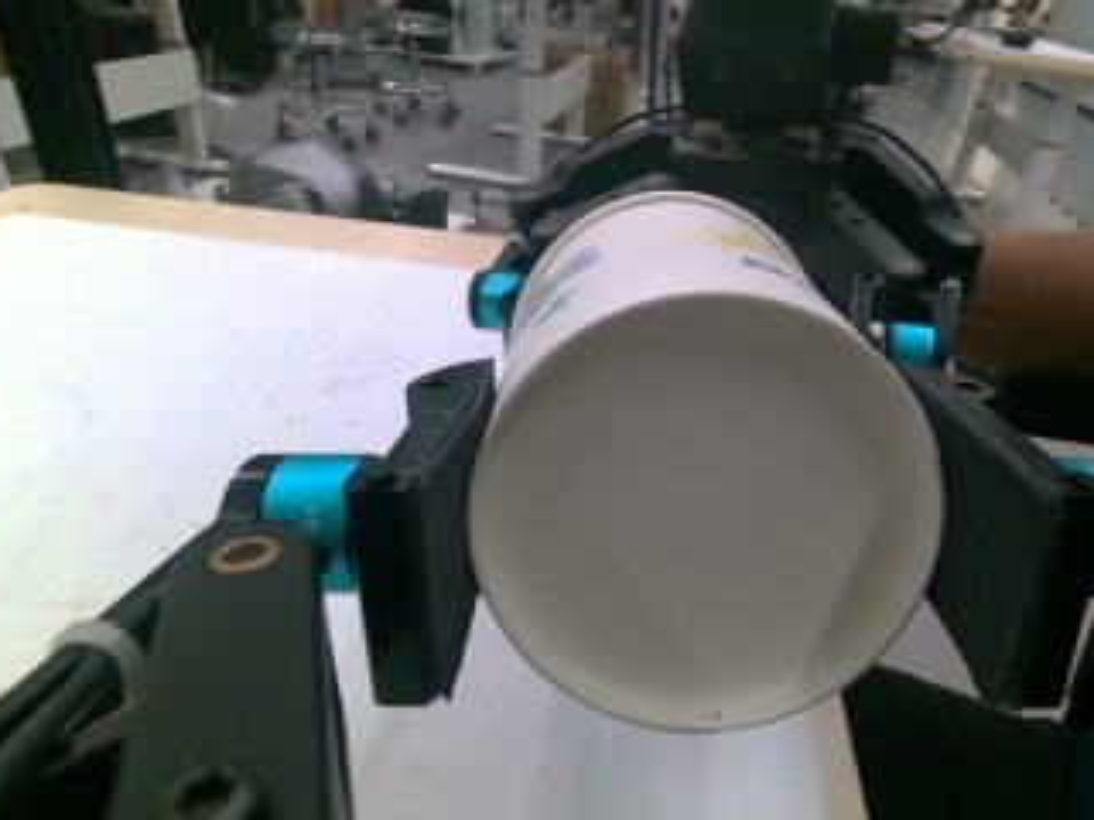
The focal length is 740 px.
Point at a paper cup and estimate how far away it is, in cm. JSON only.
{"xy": [709, 486], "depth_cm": 8.1}
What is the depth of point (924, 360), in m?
0.160
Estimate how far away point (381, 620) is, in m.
0.077
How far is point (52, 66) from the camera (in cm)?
107.9
